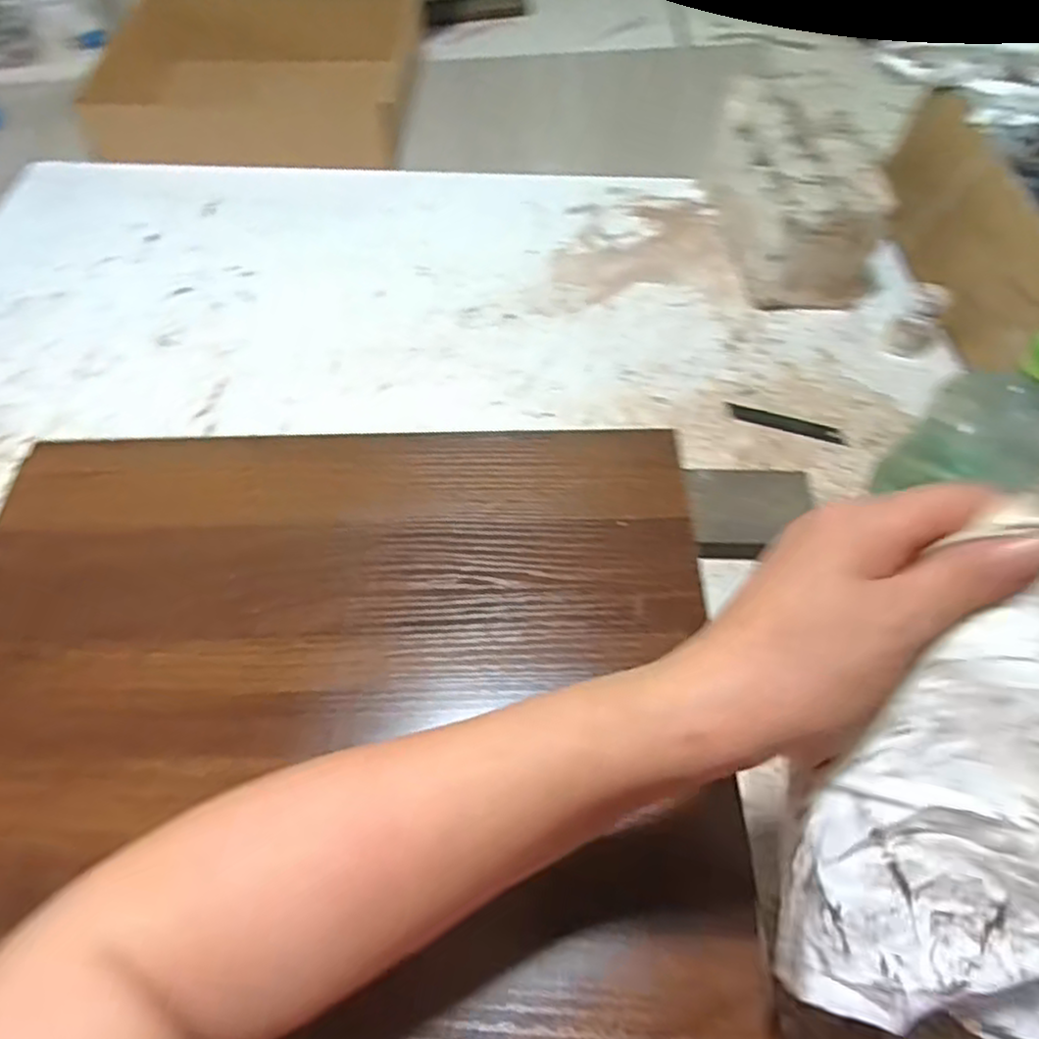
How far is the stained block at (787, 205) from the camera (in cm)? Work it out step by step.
Edges: (796, 78), (796, 309)
Physical span ~ 22.4 cm
Span in the image = 309 - 78 = 231 px
Focal length ~ 740 px
Distance = focal length * physical span / span in the image = 740 * 22.4 / 231 = 71.8 cm
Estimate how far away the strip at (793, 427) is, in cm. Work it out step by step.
Edges: (727, 408), (845, 438)
Physical span ~ 10.4 cm
Span in the image = sqrt((845 - 727)**2 + (438 - 408)**2) = 122 px
Distance = focal length * physical span / span in the image = 740 * 10.4 / 122 = 63.1 cm
